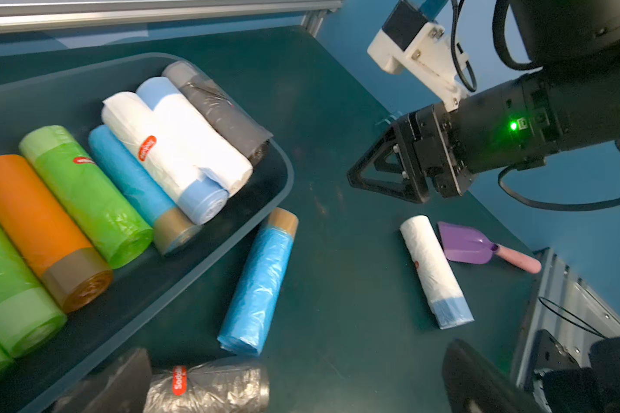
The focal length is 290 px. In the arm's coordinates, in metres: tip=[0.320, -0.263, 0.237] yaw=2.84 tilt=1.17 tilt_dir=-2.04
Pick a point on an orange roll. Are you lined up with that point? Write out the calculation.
Orange roll: pixel (70, 267)
Going straight down, the gripper lands at: (208, 398)
Error right in the image ≈ -0.124 m
Error up in the image ≈ 0.078 m
Image right, in the arm's axes = (cos(yaw), sin(yaw)) = (cos(2.84), sin(2.84)) = (-0.955, 0.297)
Image up, in the arm's axes = (-sin(yaw), cos(yaw)) = (-0.297, -0.955)
Move = error right × image right + error up × image up = -0.124 × (-0.955, 0.297) + 0.078 × (-0.297, -0.955) = (0.095, -0.111) m
Goal = tip + move = (0.320, -0.263) + (0.095, -0.111) = (0.415, -0.374) m
Distance to move = √(0.095² + (-0.111)²) = 0.146 m
Lined up (within 0.02 m)? 0.146 ≥ 0.02, so no
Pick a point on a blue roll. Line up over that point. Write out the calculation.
Blue roll: pixel (175, 229)
Going straight down, the gripper lands at: (208, 398)
Error right in the image ≈ -0.054 m
Error up in the image ≈ 0.124 m
Image right, in the arm's axes = (cos(yaw), sin(yaw)) = (cos(2.84), sin(2.84)) = (-0.955, 0.297)
Image up, in the arm's axes = (-sin(yaw), cos(yaw)) = (-0.297, -0.955)
Move = error right × image right + error up × image up = -0.054 × (-0.955, 0.297) + 0.124 × (-0.297, -0.955) = (0.015, -0.134) m
Goal = tip + move = (0.320, -0.263) + (0.015, -0.134) = (0.335, -0.397) m
Distance to move = √(0.015² + (-0.134)²) = 0.135 m
Lined up already (within 0.02 m)? 0.135 ≥ 0.02, so no
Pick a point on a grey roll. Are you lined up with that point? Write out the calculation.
Grey roll: pixel (233, 124)
Going straight down, the gripper lands at: (208, 398)
Error right in the image ≈ -0.021 m (measured in the arm's xy plane; from this camera angle, the point appears right of the landing spot)
Error up in the image ≈ 0.234 m
Image right, in the arm's axes = (cos(yaw), sin(yaw)) = (cos(2.84), sin(2.84)) = (-0.955, 0.297)
Image up, in the arm's axes = (-sin(yaw), cos(yaw)) = (-0.297, -0.955)
Move = error right × image right + error up × image up = -0.021 × (-0.955, 0.297) + 0.234 × (-0.297, -0.955) = (-0.049, -0.230) m
Goal = tip + move = (0.320, -0.263) + (-0.049, -0.230) = (0.271, -0.493) m
Distance to move = √((-0.049)² + (-0.230)²) = 0.235 m
Lined up (within 0.02 m)? 0.235 ≥ 0.02, so no
